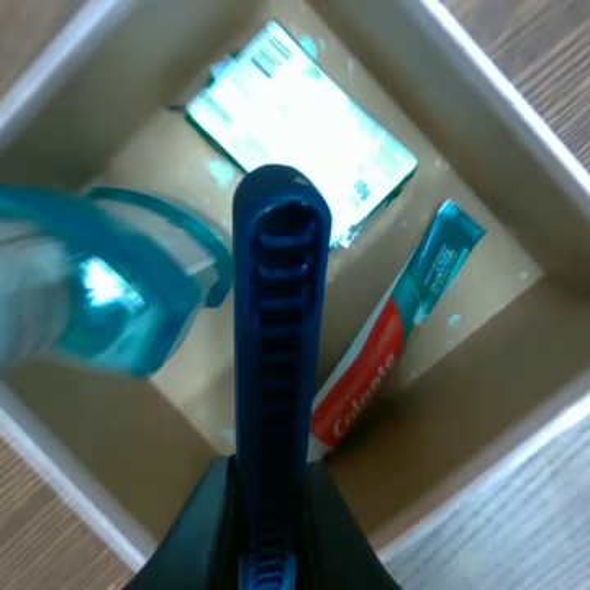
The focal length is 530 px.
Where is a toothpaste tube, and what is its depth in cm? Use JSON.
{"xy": [344, 395], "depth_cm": 24.9}
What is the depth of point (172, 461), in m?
0.241
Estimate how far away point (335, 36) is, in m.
0.240
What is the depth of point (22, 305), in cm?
10.2
